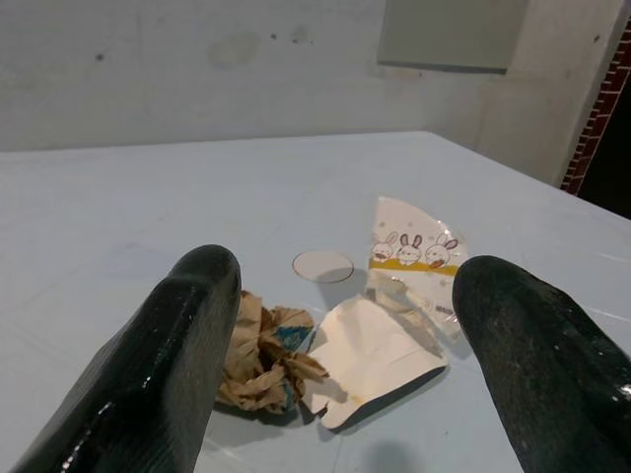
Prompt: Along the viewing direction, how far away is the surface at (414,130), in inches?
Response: ~31.6 in

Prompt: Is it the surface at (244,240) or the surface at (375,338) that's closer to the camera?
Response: the surface at (375,338)

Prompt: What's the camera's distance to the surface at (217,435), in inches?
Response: ~7.2 in

